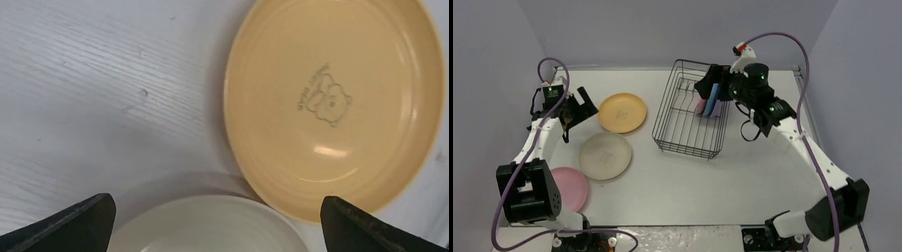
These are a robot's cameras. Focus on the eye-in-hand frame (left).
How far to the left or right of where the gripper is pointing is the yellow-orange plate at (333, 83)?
Seen from the wrist camera, the yellow-orange plate at (333, 83) is offset from the fingertips by 8.8 centimeters right.
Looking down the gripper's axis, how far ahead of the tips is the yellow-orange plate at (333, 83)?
The along-axis distance from the fingertips to the yellow-orange plate at (333, 83) works out to 14.7 centimeters.
